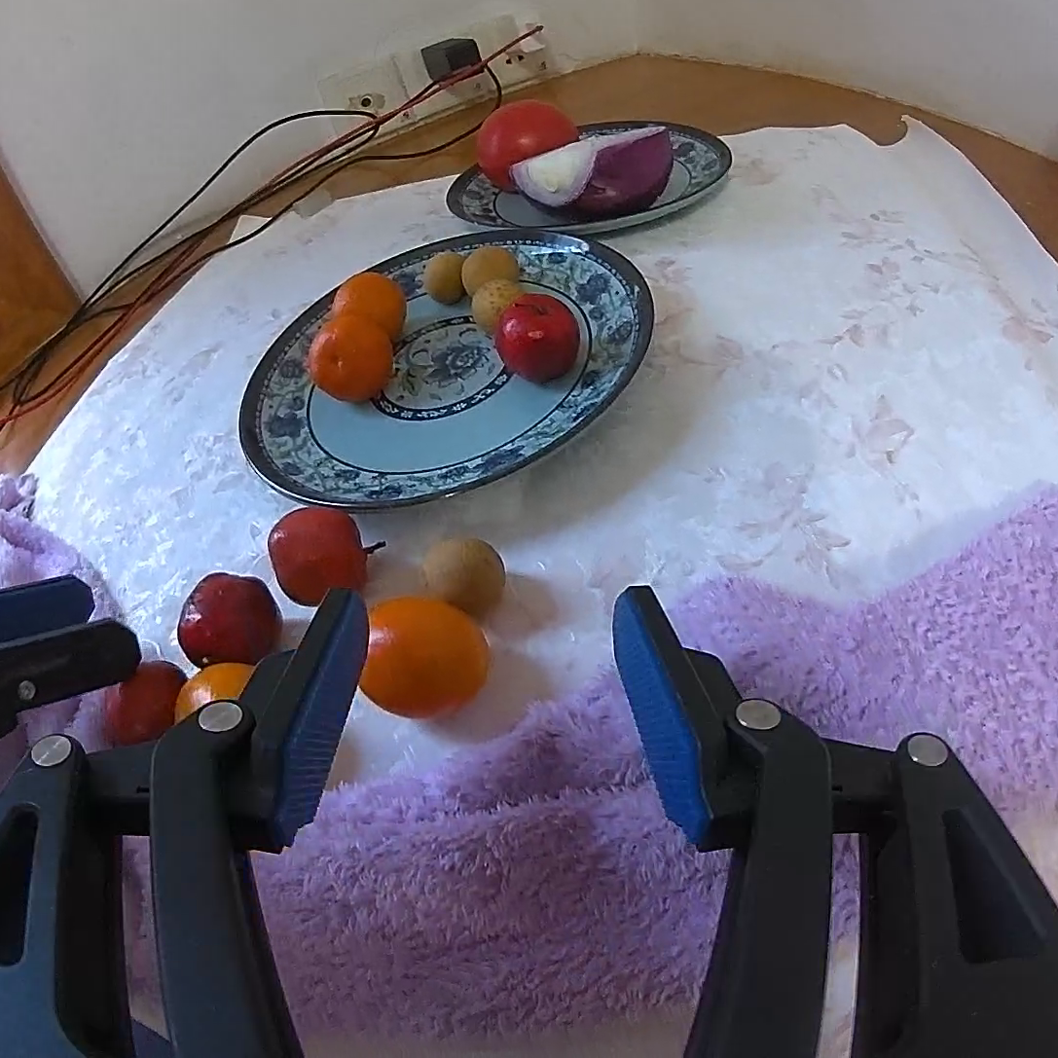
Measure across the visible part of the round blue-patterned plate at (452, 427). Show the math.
Actual span: about 17.2 cm
Edge pixels: (241, 444), (649, 292)
Span in the image = sqrt((649 - 241)^2 + (444 - 292)^2) = 435 px
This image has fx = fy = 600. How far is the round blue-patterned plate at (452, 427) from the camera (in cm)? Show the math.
Depth = focal length * actual span / span in the image = 600 * 17.2 / 435 = 23.7 cm
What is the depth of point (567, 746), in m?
0.119
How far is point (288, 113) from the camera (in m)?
0.534
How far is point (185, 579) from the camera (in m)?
0.207
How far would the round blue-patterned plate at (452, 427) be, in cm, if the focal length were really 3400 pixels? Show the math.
Depth = focal length * actual span / span in the image = 3400 * 17.2 / 435 = 134.4 cm
